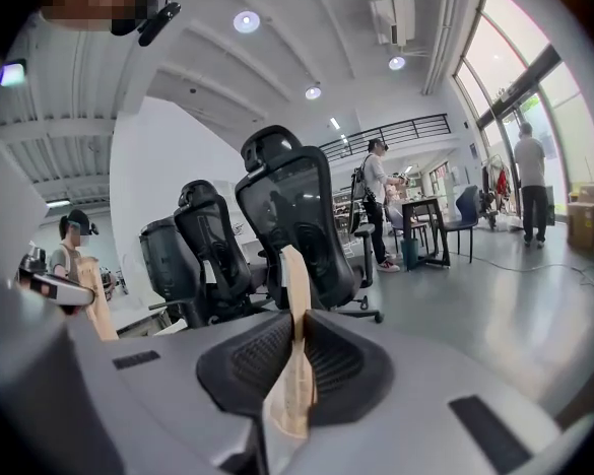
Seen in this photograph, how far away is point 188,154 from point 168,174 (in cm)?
69.6

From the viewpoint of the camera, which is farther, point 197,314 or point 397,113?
point 397,113

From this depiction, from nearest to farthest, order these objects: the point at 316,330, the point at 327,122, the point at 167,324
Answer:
1. the point at 316,330
2. the point at 167,324
3. the point at 327,122

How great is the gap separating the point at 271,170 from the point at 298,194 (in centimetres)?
14.0

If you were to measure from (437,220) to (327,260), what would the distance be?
153.3 centimetres

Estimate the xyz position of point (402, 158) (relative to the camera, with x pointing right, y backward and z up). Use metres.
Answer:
(3.697, -4.392, 2.767)

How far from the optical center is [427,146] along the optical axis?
3703 mm

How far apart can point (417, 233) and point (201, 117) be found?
7.55 meters

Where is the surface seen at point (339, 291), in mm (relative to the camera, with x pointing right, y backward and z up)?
(171, -584, -219)

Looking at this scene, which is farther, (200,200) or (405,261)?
(405,261)

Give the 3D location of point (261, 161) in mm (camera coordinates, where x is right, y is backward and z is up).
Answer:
(-137, -545, 290)

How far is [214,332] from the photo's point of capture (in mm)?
66

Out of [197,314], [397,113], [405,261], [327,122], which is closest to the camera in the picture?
[197,314]

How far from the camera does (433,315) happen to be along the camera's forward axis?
0.76 metres

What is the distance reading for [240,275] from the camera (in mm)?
918

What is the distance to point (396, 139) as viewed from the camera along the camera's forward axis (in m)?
4.22

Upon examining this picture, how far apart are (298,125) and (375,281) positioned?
21.221 ft

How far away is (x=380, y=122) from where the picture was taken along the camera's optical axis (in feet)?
14.04

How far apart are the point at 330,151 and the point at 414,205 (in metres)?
5.22

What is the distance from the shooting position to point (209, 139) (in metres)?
2.97

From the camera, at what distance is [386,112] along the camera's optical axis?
4.01 m

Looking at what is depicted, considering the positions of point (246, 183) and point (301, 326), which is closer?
point (301, 326)

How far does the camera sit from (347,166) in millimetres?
5354
